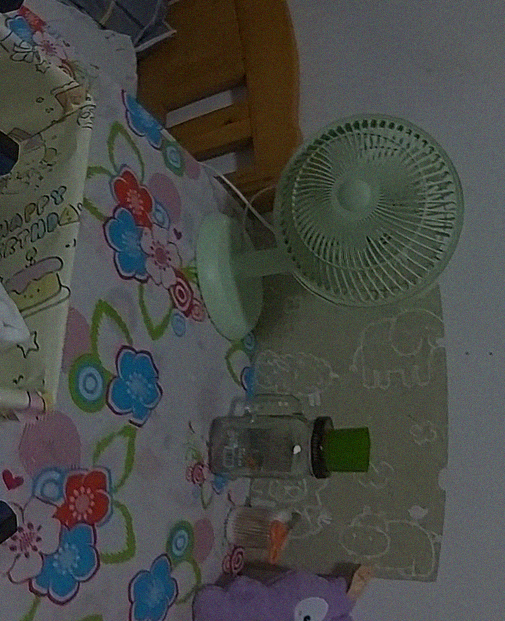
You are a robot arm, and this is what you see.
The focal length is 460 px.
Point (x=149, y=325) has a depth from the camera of 0.459m.
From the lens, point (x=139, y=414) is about 0.423m away.
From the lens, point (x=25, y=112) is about 0.254m away.
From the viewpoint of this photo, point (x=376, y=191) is 0.451m away.
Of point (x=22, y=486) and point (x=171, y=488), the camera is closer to point (x=22, y=486).
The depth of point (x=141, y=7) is 0.836m.
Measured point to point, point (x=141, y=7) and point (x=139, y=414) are 0.875m apart.
